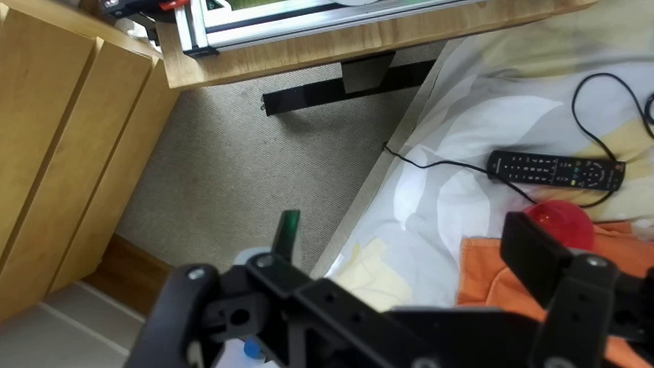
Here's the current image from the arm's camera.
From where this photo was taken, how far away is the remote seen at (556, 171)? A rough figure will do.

Roughly 61 centimeters from the viewpoint.

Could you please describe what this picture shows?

A black gripper is held over patterned bedding with a remote control, a black cable, a red object and an orange cloth on it, beside a carpeted floor, a wooden tabletop and wooden drawers.

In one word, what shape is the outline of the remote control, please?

Rectangular

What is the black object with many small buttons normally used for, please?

It is normally used to control a television or similar device from a distance.

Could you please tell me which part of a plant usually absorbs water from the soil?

The roots

